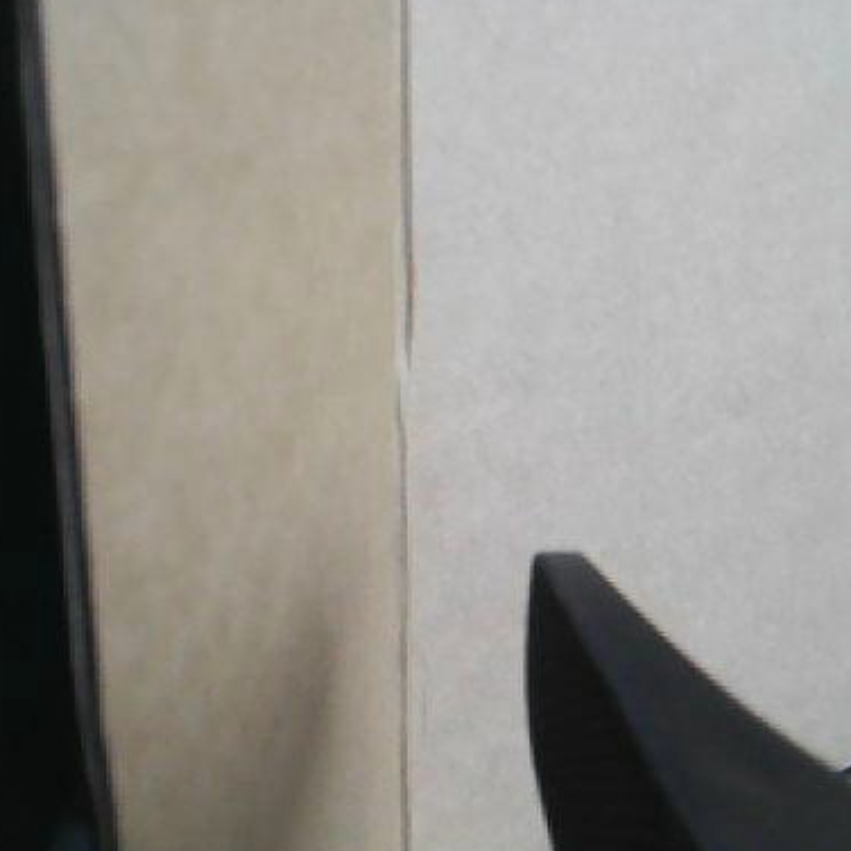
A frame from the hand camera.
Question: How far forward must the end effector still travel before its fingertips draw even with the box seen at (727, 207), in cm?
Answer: Roughly 9.7 cm ahead of the tips.

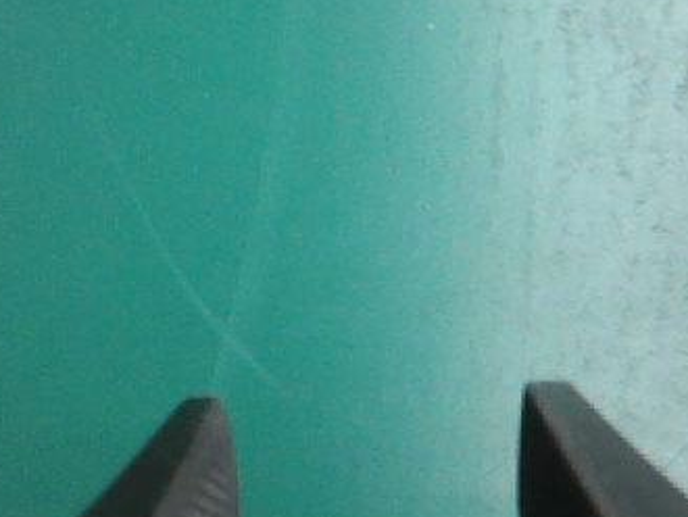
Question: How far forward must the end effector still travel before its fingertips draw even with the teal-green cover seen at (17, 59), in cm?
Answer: Roughly 23.0 cm ahead of the tips.

